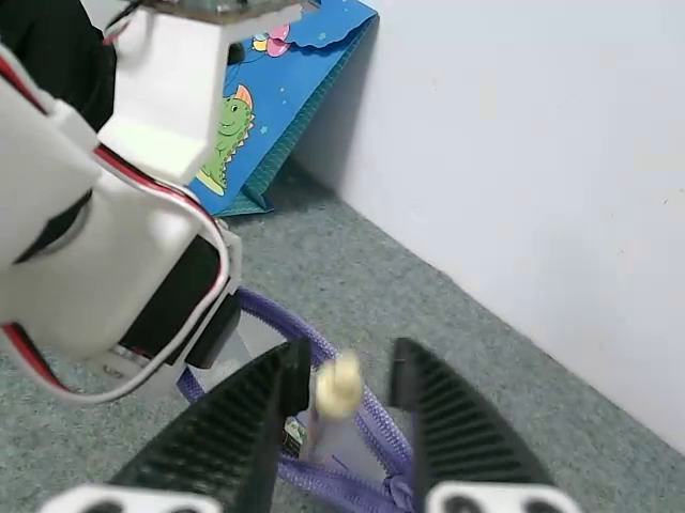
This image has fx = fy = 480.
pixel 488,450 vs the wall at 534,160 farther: the wall at 534,160
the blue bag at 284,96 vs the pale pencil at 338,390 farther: the blue bag
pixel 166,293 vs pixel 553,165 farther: pixel 553,165
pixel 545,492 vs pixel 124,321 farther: pixel 124,321
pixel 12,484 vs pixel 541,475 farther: pixel 12,484
